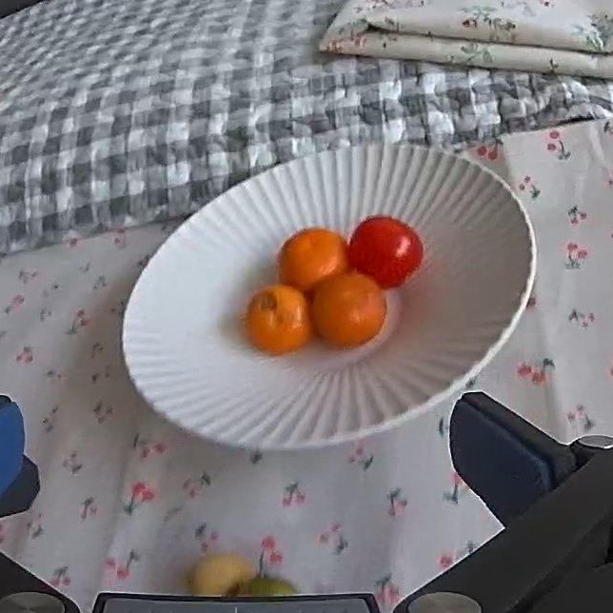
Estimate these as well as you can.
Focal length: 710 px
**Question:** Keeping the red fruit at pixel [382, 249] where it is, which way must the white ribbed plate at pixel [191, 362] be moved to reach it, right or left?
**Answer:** Right

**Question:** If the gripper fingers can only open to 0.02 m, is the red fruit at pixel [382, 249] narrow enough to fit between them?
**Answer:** No

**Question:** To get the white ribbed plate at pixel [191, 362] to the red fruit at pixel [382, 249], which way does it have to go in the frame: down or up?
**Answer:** Up

